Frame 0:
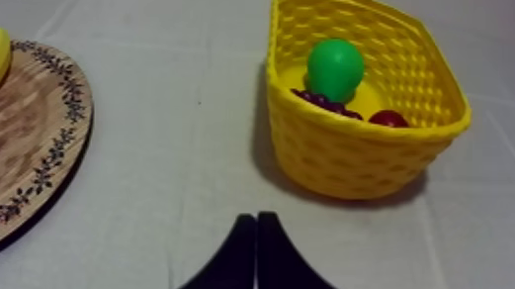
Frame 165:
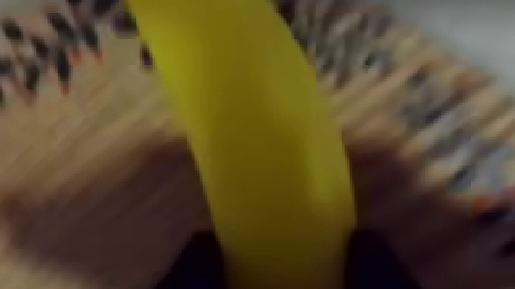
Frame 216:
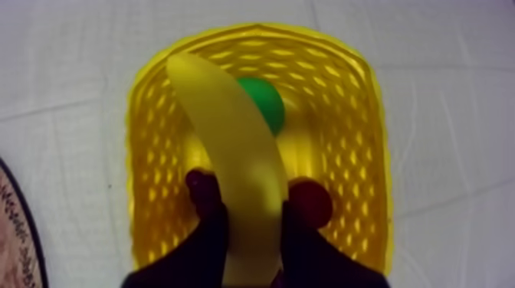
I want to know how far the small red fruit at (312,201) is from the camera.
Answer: The camera's distance to the small red fruit at (312,201) comes out to 0.247 m.
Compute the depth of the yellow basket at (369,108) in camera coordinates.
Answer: Relative to the camera, the yellow basket at (369,108) sits at a depth of 0.207 m.
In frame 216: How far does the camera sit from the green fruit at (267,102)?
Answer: The camera's distance to the green fruit at (267,102) comes out to 0.234 m.
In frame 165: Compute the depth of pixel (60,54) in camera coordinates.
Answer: The distance from the camera to pixel (60,54) is 0.169 m.
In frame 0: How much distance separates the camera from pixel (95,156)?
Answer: Pixel (95,156) appears at a camera distance of 0.324 m.
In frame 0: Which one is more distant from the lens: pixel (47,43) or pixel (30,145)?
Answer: Comparing pixel (47,43) with pixel (30,145), the object at greater depth is pixel (47,43).
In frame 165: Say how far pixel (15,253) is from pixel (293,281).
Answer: The real-world distance between pixel (15,253) and pixel (293,281) is approximately 0.104 m.
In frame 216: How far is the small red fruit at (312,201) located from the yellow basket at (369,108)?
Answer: The small red fruit at (312,201) and the yellow basket at (369,108) sit about 0.091 m from each other.
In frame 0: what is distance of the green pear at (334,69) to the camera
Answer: The camera is separated from the green pear at (334,69) by 0.376 m.
